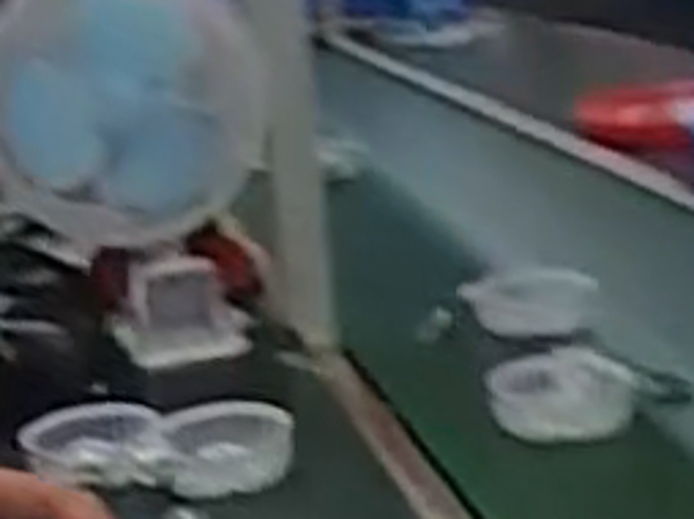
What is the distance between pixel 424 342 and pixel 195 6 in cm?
30.0

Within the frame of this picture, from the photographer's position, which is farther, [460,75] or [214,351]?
[460,75]

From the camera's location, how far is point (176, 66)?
124.3cm

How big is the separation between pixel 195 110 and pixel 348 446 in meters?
0.29

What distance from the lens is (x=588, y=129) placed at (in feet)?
6.26

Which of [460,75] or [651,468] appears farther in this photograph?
[460,75]

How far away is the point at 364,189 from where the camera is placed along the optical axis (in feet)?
5.68

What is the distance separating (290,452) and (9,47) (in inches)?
18.57

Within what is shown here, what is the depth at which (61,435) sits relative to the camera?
1.04 metres

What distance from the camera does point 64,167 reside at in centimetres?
126.3

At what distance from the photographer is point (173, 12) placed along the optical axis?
122.6cm

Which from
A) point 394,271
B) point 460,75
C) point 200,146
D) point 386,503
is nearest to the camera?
point 386,503

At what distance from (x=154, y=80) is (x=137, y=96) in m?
0.02

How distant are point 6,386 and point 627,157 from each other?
0.85m

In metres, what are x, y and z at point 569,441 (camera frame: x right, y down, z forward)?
(0.141, 0.116, 1.078)

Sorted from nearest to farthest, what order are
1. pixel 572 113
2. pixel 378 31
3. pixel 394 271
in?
pixel 394 271 → pixel 572 113 → pixel 378 31

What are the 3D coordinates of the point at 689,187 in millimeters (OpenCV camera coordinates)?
(323, -68, 1632)

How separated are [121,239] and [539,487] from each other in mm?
378

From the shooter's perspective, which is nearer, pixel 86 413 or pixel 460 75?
pixel 86 413

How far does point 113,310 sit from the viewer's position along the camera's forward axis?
1.30 meters

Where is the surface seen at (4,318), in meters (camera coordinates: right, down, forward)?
(-0.236, 0.040, 1.138)

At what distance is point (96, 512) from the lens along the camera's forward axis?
86.3cm

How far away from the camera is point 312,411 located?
110.1cm
